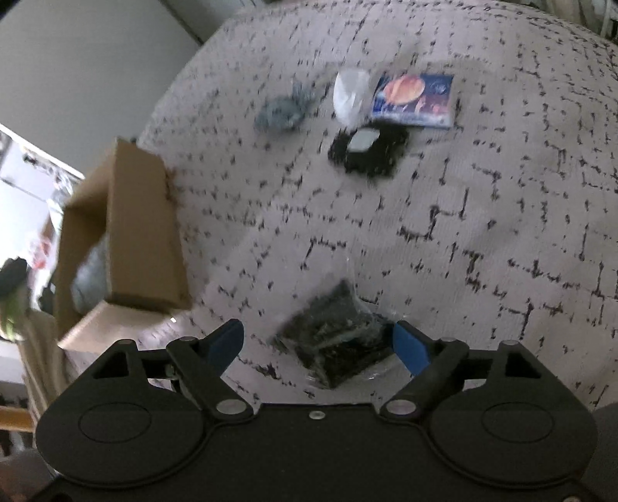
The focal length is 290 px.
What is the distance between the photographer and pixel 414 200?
19.0cm

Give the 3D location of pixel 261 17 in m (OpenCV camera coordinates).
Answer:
(-0.097, -0.414, 0.371)

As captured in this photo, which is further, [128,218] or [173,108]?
[173,108]

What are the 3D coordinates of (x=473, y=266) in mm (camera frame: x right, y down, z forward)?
(100, 8, 166)

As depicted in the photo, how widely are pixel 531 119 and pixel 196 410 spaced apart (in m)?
0.28

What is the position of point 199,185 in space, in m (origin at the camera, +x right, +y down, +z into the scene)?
(-0.134, -0.079, 0.303)

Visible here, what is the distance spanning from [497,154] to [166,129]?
0.43 meters

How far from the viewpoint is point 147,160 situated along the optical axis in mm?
280

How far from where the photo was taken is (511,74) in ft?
0.63

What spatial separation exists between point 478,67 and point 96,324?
43.5 centimetres

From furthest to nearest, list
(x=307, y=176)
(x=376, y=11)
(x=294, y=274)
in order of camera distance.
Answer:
(x=376, y=11), (x=307, y=176), (x=294, y=274)

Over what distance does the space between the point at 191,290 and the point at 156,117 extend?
329 mm

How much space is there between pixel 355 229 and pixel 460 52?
22.8cm

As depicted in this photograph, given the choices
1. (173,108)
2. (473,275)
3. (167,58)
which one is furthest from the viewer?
(167,58)

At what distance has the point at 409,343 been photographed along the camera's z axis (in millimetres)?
109

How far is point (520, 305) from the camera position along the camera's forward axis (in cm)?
14.8

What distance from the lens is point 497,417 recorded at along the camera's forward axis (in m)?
0.04

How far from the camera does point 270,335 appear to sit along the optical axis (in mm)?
209

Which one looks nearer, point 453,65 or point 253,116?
point 453,65

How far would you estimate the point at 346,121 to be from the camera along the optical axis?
0.24 m

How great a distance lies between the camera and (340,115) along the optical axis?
231 millimetres

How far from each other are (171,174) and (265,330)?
0.25m
